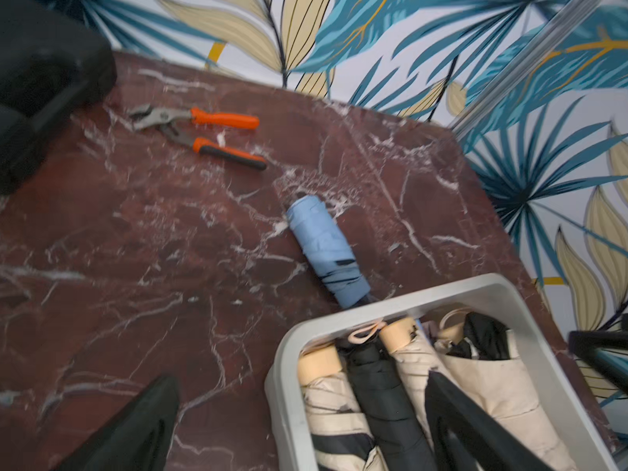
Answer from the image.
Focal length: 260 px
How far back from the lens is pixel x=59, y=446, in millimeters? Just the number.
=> 208
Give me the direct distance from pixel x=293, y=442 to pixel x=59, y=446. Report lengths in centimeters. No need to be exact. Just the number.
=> 21
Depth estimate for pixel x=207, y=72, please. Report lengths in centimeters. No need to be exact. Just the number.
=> 47
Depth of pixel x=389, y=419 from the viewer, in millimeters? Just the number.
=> 243
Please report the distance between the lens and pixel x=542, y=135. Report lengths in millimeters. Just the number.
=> 638
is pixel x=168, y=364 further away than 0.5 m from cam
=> nope
